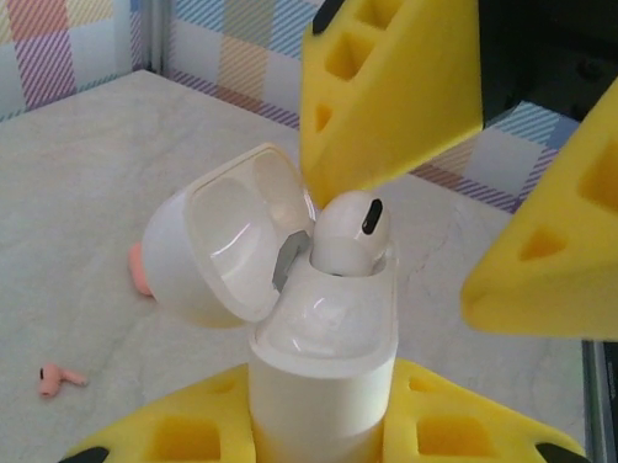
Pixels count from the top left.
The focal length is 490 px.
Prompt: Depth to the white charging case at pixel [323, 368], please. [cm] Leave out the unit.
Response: 6.1

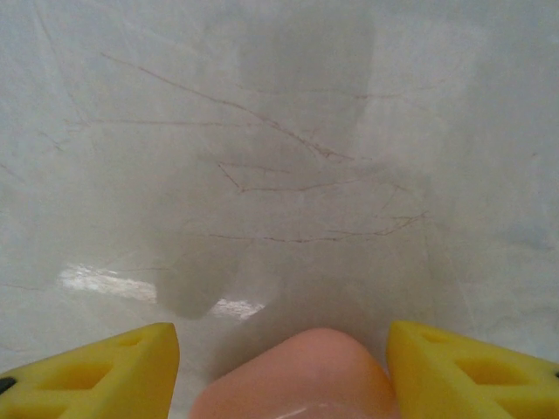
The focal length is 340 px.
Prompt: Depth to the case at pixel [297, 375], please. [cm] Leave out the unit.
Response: 8.3

